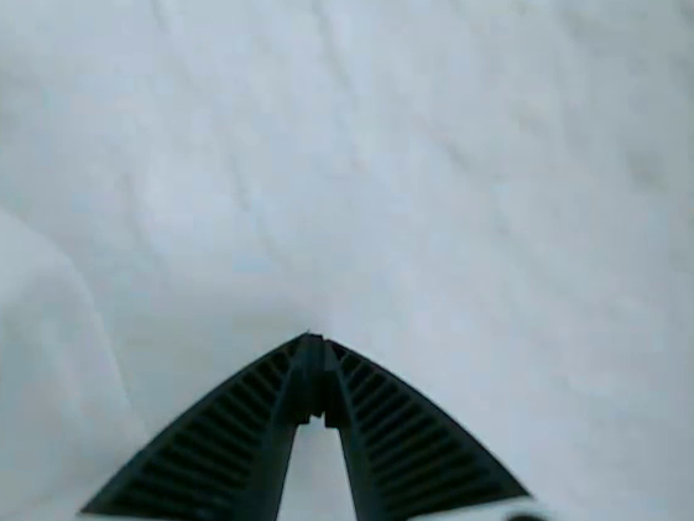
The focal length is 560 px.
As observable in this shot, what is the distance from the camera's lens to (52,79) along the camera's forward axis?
132 millimetres

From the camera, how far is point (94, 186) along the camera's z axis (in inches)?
5.31

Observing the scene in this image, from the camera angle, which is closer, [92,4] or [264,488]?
[264,488]

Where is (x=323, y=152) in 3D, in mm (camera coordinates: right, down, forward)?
(-6, -25, 132)

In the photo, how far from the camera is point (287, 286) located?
0.442ft

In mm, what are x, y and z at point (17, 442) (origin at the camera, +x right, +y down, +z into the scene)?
(-82, 45, 139)

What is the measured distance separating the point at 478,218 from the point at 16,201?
0.358 ft

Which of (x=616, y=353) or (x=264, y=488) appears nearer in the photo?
(x=264, y=488)

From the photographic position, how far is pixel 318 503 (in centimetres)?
13.8

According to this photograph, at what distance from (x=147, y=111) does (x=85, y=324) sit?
0.053 meters

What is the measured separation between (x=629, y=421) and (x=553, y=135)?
0.229 ft

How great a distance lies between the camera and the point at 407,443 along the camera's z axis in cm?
9.4

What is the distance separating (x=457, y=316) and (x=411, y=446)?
0.046m

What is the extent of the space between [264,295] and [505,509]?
0.247 feet

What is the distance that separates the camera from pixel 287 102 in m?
0.131

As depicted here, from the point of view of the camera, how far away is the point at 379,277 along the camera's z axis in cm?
13.4

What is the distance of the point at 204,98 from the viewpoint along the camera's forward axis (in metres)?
0.132

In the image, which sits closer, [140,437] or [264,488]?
[264,488]

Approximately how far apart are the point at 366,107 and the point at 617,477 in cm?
10.7

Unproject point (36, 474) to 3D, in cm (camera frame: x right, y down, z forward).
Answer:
(-7.8, 5.4, 14.0)

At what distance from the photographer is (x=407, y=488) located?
0.086 meters
